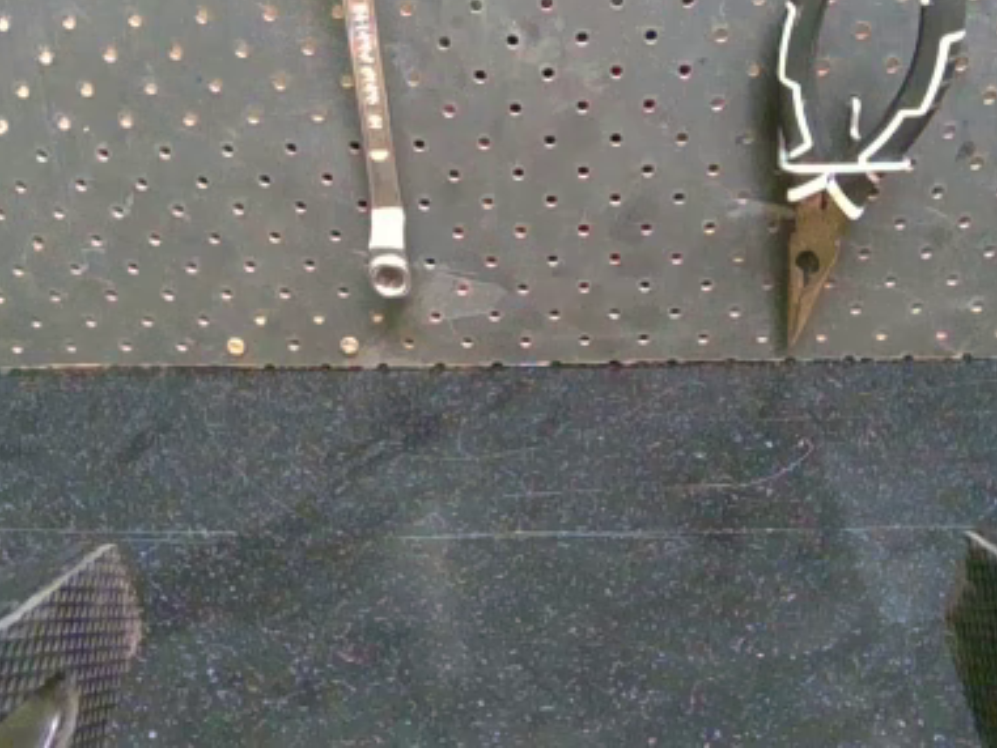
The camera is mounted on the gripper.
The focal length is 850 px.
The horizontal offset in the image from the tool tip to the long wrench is 7 cm to the left.
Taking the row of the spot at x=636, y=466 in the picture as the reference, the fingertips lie below it.
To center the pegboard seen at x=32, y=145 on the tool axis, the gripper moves 21 cm to the left and 3 cm down.
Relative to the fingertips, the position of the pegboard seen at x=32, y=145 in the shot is higher.
